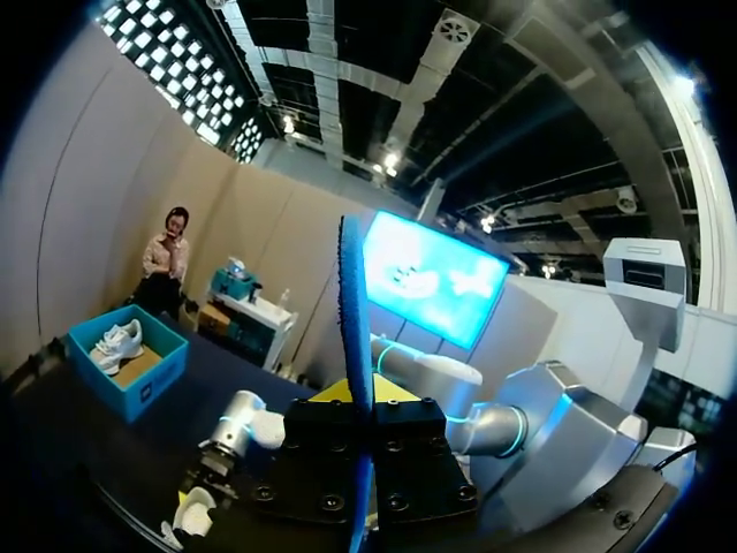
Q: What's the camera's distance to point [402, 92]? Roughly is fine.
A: 3.3 metres
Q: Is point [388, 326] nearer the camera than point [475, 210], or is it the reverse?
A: point [388, 326]
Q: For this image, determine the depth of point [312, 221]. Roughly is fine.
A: 2.3 metres
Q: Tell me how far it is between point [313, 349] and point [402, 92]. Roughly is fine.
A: 4.3 metres
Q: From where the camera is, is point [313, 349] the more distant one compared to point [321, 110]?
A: no
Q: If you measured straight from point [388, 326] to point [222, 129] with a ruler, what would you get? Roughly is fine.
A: 6.7 metres
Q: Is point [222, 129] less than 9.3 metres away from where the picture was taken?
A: yes
